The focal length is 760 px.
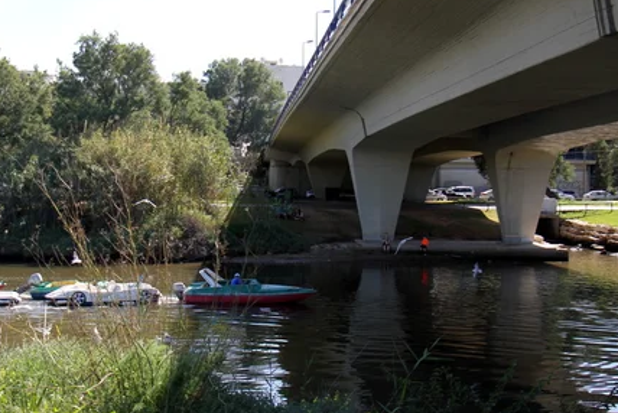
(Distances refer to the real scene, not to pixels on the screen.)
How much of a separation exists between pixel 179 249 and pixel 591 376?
79.5 ft

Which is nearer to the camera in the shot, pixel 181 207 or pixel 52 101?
pixel 181 207

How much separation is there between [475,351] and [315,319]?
4913 mm

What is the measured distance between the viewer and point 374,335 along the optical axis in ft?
57.8

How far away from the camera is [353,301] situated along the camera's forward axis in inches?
919

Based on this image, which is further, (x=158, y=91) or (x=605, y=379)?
(x=158, y=91)

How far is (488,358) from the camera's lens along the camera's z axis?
15428 millimetres

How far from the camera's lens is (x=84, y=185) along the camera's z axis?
37471 mm

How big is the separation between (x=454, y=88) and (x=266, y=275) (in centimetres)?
1308

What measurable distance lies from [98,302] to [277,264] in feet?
86.2

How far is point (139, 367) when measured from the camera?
25.1 ft

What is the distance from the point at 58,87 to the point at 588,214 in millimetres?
38572

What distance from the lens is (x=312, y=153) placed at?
182 ft

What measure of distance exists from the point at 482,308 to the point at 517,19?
32.7ft

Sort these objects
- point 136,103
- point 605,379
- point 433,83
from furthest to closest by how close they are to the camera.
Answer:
point 136,103 > point 433,83 > point 605,379

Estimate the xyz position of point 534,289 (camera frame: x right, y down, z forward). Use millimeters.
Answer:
(7845, 2884, 26796)

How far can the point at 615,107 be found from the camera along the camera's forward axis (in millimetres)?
24940

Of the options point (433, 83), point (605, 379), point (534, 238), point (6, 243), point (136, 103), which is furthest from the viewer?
point (136, 103)

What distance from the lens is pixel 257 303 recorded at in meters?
21.7

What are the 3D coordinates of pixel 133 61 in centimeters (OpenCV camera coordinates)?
(-1260, -1043, 5391)

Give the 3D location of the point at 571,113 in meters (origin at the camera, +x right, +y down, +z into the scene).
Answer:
(9.72, -3.46, 28.60)

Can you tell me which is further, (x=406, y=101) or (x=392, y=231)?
(x=392, y=231)

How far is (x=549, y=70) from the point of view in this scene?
15.0m
